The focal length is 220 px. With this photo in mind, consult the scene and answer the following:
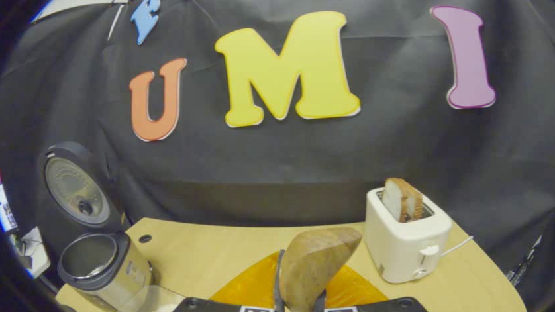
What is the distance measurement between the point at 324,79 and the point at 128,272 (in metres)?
0.66

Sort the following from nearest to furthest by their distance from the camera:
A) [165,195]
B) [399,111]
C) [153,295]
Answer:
[153,295], [399,111], [165,195]

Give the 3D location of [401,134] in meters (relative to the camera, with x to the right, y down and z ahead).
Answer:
(0.292, -0.063, 0.460)

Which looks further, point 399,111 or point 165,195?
point 165,195

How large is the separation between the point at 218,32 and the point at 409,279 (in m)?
0.85

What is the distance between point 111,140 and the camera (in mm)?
793

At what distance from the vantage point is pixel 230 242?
22.58 inches

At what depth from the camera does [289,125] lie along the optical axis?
539mm

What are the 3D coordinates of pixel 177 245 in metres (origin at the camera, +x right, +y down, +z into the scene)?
(-0.323, 0.309, 0.583)

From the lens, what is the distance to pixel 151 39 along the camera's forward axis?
24.44 inches

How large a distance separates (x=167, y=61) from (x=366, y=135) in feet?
2.25

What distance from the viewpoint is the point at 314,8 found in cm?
43.7

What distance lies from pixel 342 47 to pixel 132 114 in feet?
2.60

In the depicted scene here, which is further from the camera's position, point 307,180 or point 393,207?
point 307,180

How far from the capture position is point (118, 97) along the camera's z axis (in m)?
0.74

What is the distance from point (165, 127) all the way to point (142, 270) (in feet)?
1.69

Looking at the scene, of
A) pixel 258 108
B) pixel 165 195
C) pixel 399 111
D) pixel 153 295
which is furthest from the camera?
pixel 165 195

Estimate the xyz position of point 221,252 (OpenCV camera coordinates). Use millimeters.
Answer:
(-160, 294, 533)

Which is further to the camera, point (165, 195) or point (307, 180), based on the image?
point (165, 195)

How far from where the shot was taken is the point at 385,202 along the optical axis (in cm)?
43.0

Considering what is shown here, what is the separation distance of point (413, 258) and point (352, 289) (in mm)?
312

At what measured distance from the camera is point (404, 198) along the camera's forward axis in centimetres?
36.0

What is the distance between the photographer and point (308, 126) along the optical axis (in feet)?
1.72
